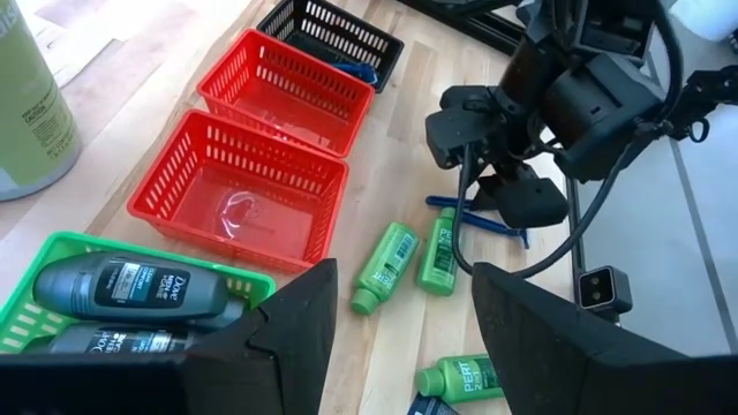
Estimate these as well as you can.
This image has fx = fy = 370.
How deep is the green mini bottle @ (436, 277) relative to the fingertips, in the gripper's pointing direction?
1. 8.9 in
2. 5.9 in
1. 8.9 in
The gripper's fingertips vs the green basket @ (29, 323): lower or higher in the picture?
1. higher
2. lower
1. higher
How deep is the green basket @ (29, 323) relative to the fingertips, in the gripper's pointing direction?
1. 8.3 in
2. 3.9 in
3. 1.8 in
2. 3.9 in
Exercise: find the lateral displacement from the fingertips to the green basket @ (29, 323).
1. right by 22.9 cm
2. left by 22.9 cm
2. left by 22.9 cm
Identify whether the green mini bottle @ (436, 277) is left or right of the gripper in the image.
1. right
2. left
1. right
